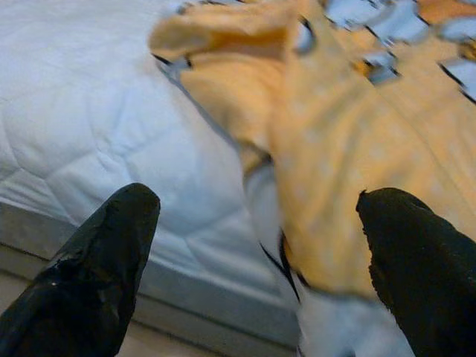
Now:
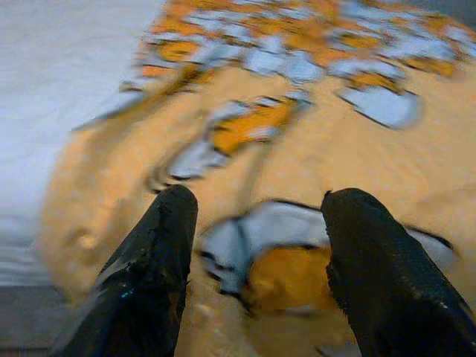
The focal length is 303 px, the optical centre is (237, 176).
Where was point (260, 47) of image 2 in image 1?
out of view
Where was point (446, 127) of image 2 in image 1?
out of view
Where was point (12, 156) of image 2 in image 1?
[44, 80]
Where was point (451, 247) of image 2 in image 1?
out of view
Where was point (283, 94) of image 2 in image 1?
[360, 54]
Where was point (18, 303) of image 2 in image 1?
[38, 225]
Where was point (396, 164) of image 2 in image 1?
out of view
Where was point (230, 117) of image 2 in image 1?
hidden
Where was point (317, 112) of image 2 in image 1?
[398, 86]
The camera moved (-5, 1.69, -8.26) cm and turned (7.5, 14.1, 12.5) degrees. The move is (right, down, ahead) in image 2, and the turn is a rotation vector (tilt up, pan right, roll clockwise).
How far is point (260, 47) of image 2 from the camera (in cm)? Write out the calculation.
Same point in image 1: out of view, so can't triangulate
Estimated depth ≈ 65.8 cm
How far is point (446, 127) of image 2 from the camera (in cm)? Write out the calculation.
Same point in image 1: out of view, so can't triangulate
Estimated depth ≈ 43.4 cm
